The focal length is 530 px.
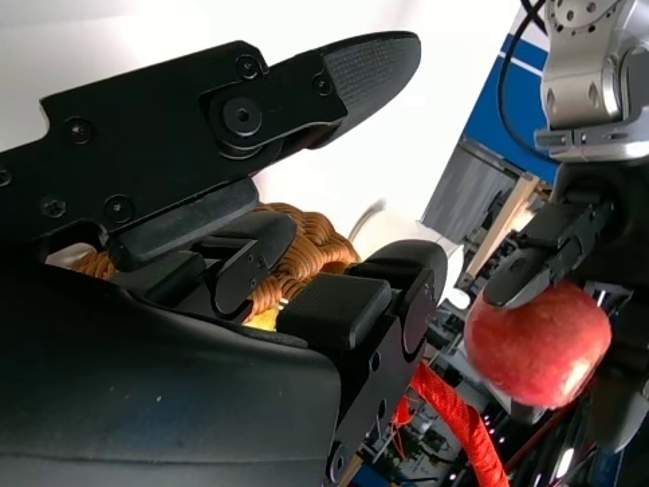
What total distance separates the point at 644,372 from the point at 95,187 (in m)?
0.323

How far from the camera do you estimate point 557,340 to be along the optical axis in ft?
0.929

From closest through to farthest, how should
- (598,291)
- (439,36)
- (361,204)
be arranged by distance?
1. (598,291)
2. (439,36)
3. (361,204)

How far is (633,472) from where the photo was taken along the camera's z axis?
4039 millimetres

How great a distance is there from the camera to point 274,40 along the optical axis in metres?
0.271

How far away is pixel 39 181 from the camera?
2.73 inches

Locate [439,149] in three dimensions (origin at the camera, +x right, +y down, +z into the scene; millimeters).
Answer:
(143, -117, 650)

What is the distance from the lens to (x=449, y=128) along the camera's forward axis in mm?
644

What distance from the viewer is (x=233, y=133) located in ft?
0.261

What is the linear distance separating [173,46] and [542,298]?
0.230 meters

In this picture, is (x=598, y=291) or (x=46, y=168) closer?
(x=46, y=168)

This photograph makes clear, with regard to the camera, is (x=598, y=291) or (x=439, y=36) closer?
(x=598, y=291)

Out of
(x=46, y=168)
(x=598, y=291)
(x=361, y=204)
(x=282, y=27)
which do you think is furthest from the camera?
(x=361, y=204)

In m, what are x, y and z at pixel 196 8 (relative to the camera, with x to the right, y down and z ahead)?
(-0.053, -0.098, 0.216)

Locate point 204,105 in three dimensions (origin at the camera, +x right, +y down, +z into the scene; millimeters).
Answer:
(-18, -21, 80)

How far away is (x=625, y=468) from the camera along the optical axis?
4.163 meters

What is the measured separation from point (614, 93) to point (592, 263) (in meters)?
0.110

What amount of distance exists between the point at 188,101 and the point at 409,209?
0.631 metres

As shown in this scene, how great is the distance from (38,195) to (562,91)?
306mm

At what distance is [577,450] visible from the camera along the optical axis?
15.497ft

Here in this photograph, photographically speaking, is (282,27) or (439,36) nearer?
(282,27)

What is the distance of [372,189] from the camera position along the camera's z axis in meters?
0.538

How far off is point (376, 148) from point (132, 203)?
428 millimetres
